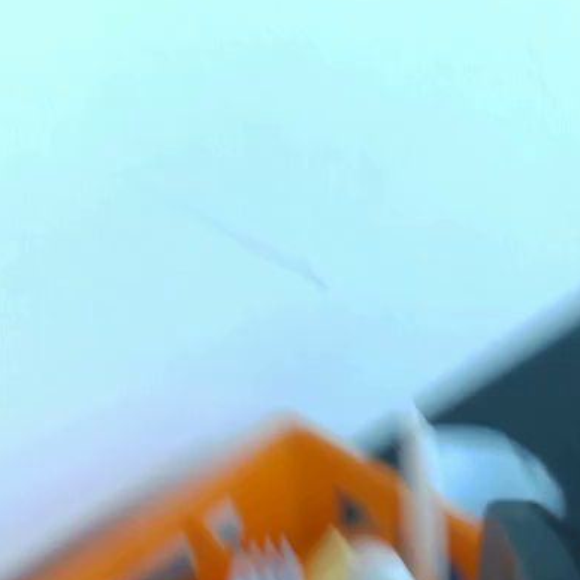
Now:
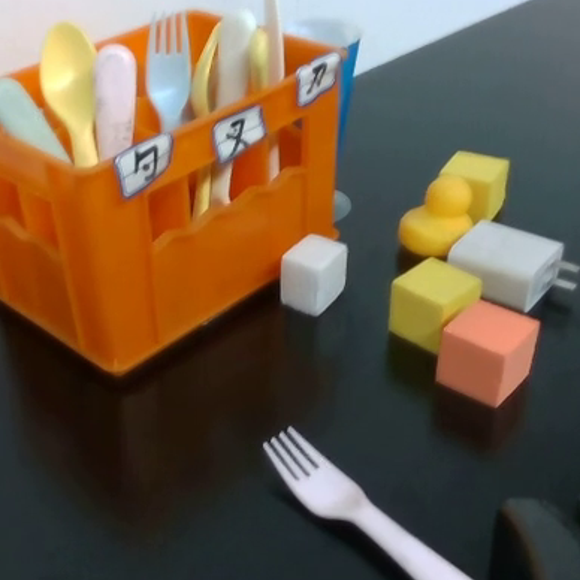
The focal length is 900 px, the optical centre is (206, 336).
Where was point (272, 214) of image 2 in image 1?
out of view
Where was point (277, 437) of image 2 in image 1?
out of view
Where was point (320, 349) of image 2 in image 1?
out of view
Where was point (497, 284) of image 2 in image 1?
out of view
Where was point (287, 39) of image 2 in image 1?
[451, 521]
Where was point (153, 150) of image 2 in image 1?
out of view
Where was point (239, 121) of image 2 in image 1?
out of view
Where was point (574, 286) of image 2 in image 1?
out of view
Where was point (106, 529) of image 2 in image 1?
out of view
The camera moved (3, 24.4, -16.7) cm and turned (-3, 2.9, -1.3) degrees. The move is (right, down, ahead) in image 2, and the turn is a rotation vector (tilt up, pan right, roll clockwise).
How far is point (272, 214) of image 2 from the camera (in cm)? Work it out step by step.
Same point in image 1: out of view, so can't triangulate
Depth ≈ 54.7 cm
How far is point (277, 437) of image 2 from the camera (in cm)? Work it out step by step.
Same point in image 1: out of view, so can't triangulate
Depth ≈ 46.4 cm
